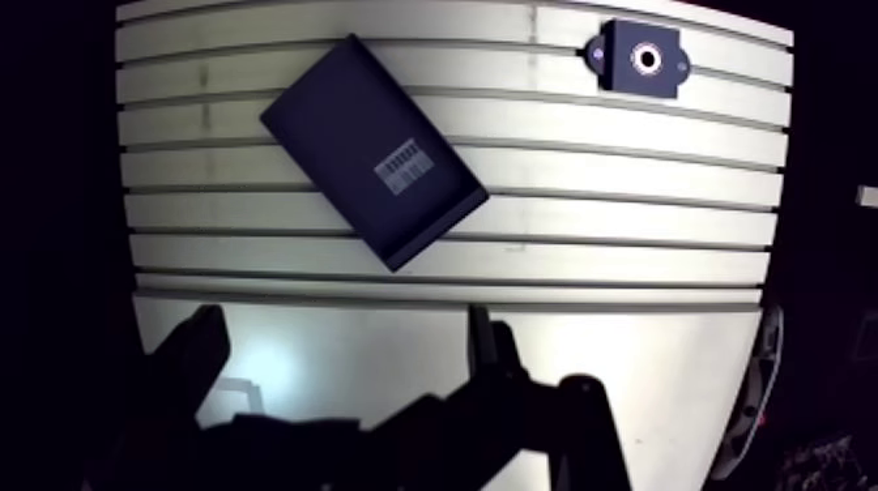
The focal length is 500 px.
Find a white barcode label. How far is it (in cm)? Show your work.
Position in the image: (406, 163)
Endpoints: (385, 182), (421, 152)
Size in pixels = sqrt((421 - 385)^2 + (182 - 152)^2) = 47 px
Actual size ≈ 4.8 cm
Distance from the camera = focal length * actual size / size in pixels = 500 * 4.8 / 47 = 51.1 cm
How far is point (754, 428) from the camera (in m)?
0.581
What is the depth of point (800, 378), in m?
1.678
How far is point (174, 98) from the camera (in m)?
0.485
